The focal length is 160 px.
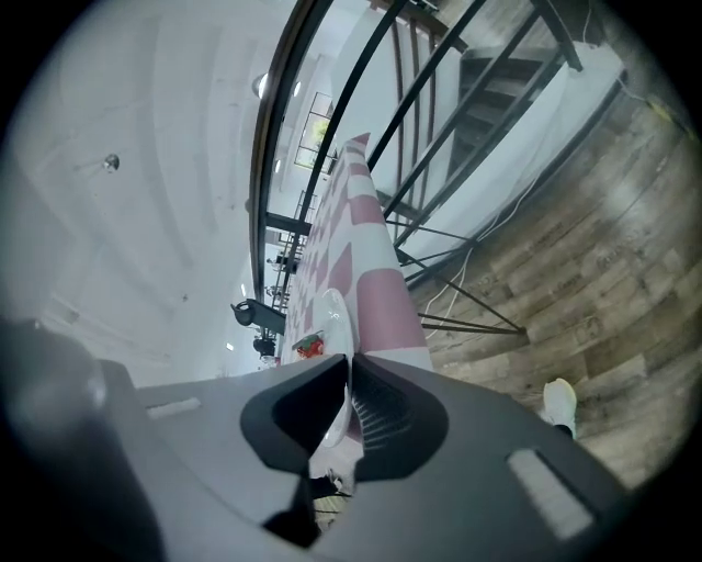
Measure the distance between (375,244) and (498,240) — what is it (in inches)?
33.37

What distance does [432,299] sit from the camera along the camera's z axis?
99.2 centimetres

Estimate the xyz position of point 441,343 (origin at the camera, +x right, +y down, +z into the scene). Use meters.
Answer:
(0.510, 0.382, 0.861)

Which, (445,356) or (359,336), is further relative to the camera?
(445,356)

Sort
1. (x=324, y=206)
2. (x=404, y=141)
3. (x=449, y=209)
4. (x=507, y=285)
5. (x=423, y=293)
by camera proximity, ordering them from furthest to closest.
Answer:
(x=404, y=141) > (x=423, y=293) > (x=449, y=209) > (x=507, y=285) > (x=324, y=206)

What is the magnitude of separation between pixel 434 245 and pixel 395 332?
0.96 metres

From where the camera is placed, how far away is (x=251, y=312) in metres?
1.33

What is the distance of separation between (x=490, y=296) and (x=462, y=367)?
0.38 metres

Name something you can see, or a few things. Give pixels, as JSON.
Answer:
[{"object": "plate", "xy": [332, 319]}]

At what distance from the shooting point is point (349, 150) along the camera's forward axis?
1.282 feet

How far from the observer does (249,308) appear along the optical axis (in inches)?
51.26

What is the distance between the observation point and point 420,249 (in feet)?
3.39

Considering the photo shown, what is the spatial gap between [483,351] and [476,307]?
0.22 metres

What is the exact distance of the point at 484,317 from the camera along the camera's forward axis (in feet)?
2.19

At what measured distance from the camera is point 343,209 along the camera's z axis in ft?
0.87

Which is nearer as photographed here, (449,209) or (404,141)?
(449,209)

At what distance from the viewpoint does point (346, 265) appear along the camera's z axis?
0.656 feet

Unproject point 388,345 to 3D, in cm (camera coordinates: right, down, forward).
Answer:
(2.6, 5.0, 11.7)
